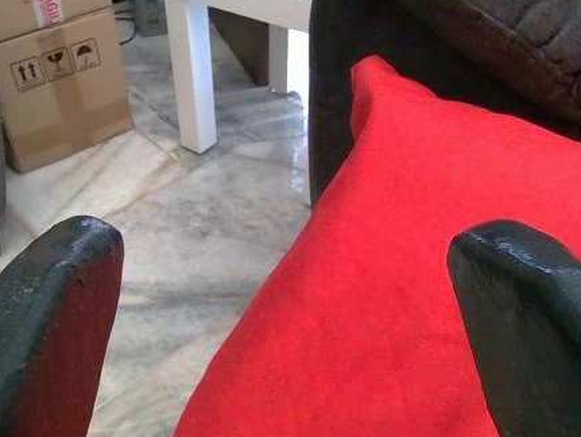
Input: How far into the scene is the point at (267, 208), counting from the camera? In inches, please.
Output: The z-distance from the camera to the point at (267, 208) is 36.1 in.
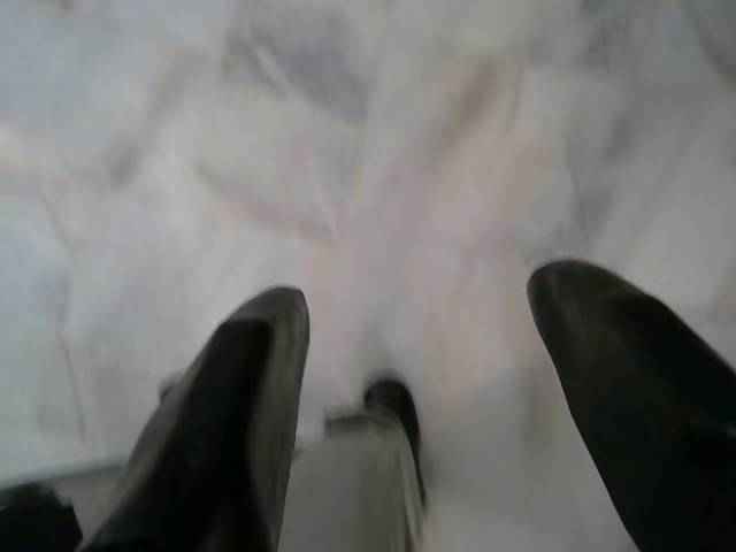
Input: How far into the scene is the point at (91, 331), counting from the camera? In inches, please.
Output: The z-distance from the camera to the point at (91, 331) is 27.2 in.
